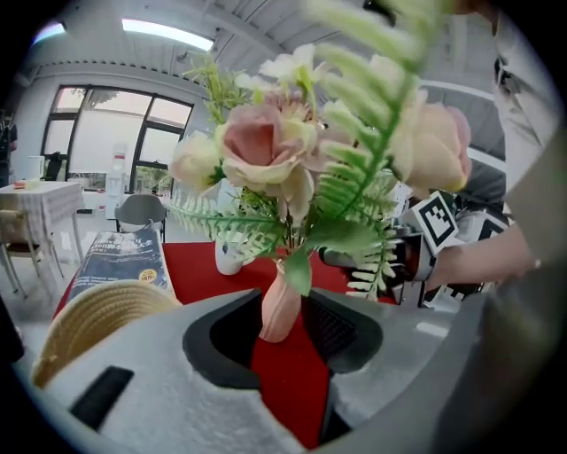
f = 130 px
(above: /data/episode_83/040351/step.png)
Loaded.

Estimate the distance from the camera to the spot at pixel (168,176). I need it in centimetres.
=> Approximately 231.3 cm.
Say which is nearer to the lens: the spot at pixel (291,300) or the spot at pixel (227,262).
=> That's the spot at pixel (291,300).
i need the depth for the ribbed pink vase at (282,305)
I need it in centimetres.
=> Close to 17.1 cm.
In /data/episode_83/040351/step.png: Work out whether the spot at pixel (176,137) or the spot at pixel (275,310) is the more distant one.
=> Looks like the spot at pixel (176,137).
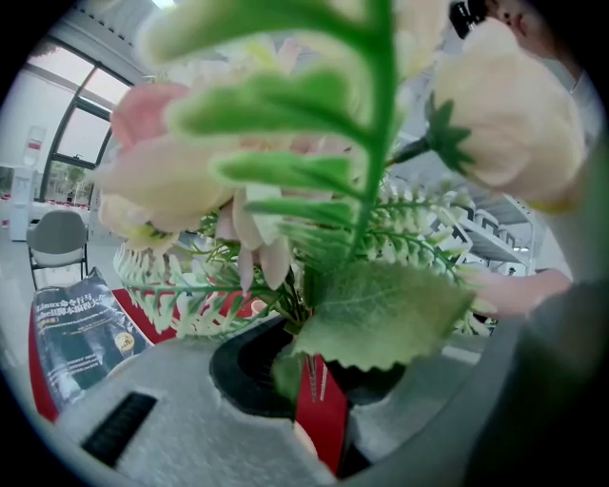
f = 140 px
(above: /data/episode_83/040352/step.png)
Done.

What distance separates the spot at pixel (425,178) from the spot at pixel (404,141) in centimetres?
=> Roughly 49.4 cm.
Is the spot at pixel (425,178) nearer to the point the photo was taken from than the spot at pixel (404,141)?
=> no
